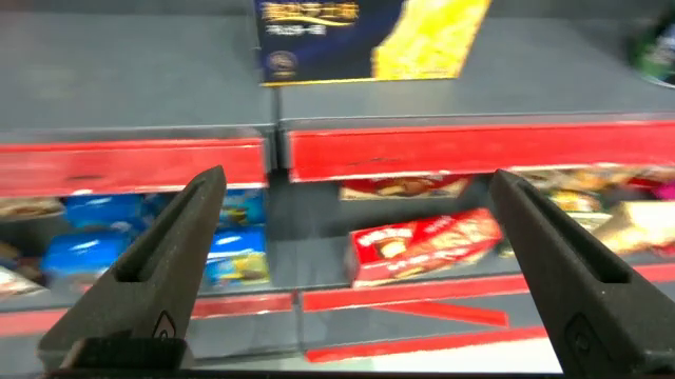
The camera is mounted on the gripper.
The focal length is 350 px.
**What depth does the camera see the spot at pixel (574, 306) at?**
79mm.

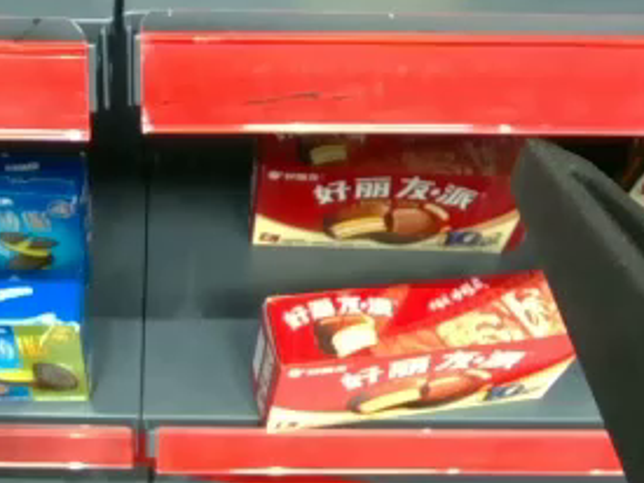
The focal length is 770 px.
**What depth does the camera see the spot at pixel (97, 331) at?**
617mm.

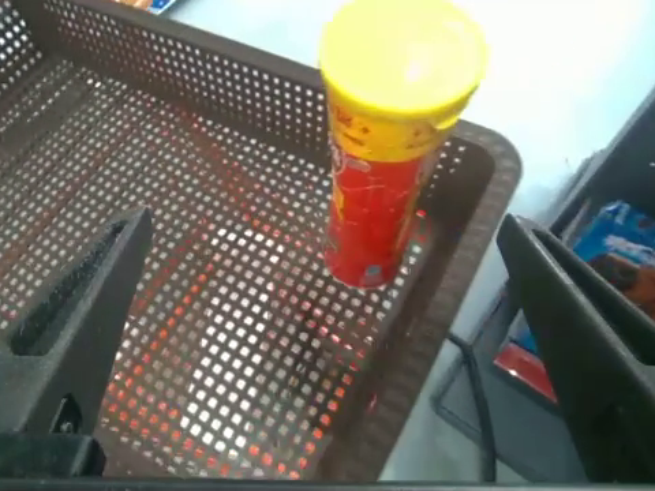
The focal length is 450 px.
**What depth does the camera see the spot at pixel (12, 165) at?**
440mm.

